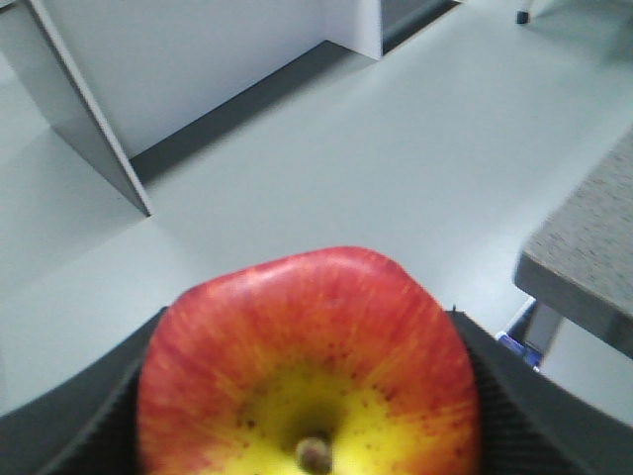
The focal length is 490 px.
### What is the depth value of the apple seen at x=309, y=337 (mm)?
Approximately 85 millimeters.

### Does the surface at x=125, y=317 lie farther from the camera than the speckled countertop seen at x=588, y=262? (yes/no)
Yes.

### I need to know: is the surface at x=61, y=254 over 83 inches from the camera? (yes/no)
No.

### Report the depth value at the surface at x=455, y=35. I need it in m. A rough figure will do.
2.14 meters.

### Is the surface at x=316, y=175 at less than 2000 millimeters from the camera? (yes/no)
Yes.

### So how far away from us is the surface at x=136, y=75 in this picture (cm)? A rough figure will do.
Approximately 169 centimeters.

